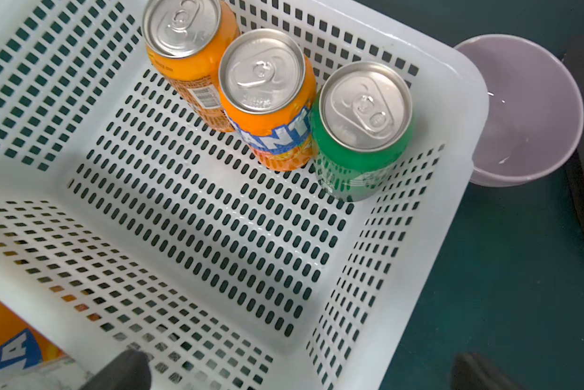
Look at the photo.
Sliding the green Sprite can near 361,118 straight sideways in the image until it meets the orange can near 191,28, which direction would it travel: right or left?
Left

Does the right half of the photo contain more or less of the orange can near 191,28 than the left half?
Less

